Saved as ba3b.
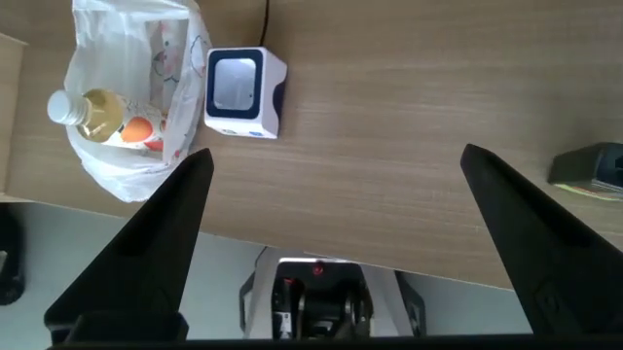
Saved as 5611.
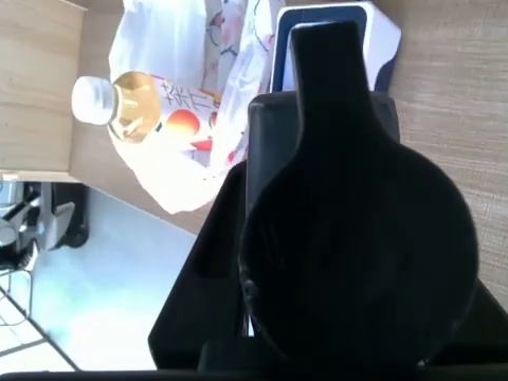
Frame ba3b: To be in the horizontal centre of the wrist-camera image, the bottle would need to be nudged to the right.
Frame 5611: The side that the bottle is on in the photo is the left.
